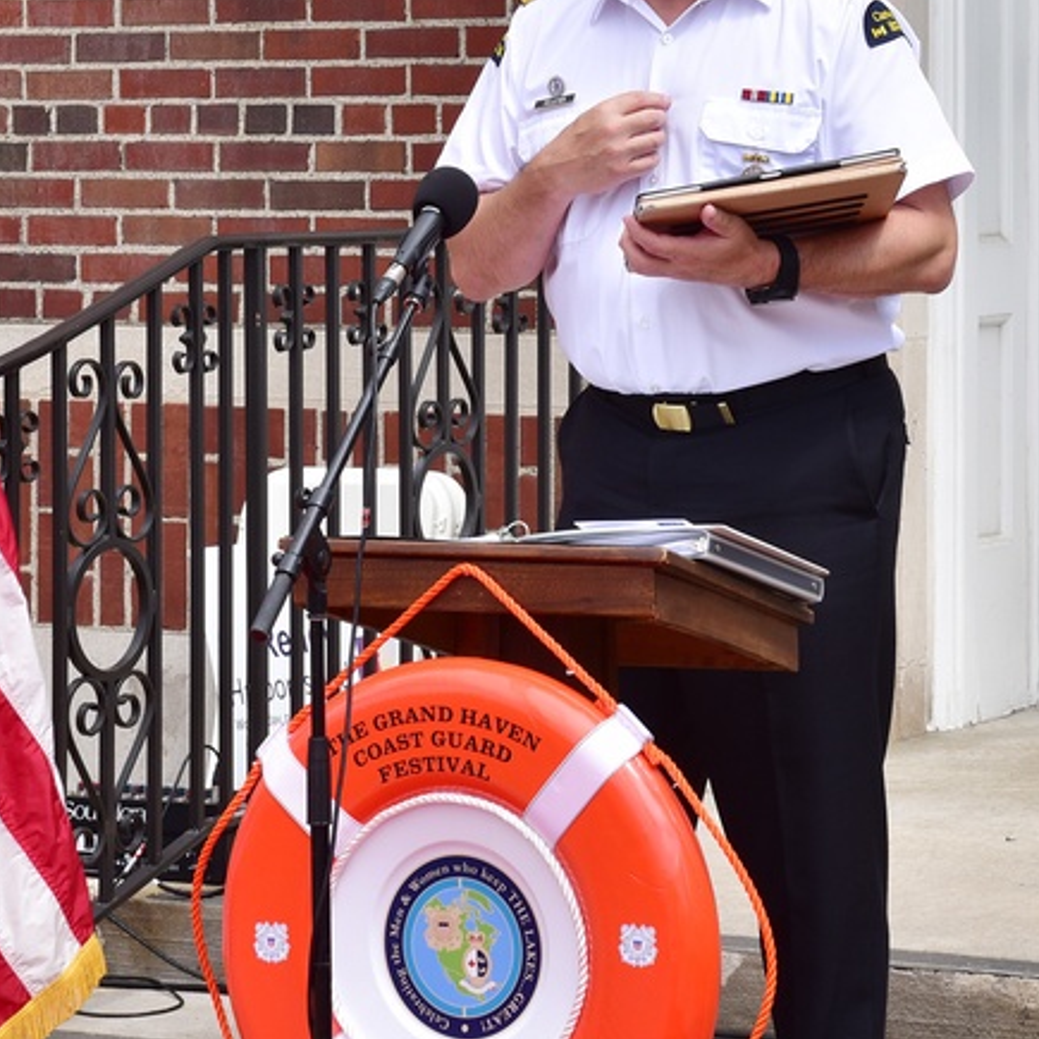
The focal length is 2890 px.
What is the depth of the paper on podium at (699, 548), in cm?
318.9
